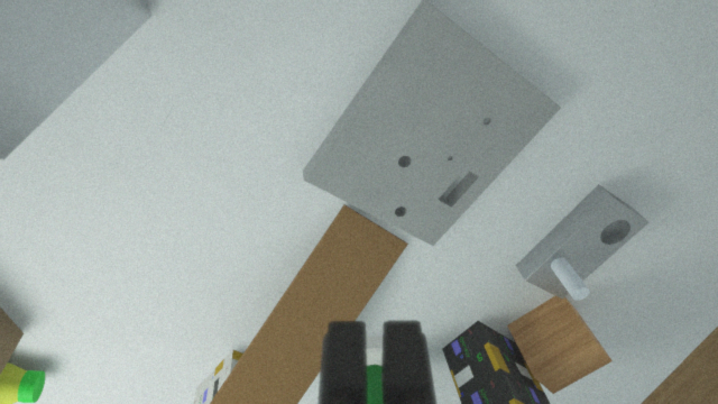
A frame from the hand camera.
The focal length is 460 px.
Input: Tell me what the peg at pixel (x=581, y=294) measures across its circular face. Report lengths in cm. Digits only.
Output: 1.7
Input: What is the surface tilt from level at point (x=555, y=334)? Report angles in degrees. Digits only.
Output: 90
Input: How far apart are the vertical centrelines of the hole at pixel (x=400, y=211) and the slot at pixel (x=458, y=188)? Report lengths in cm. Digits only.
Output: 5.5
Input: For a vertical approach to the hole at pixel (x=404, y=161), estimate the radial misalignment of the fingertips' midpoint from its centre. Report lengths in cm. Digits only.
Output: 11.5
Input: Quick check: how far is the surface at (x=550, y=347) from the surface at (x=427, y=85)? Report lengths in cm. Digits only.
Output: 32.5
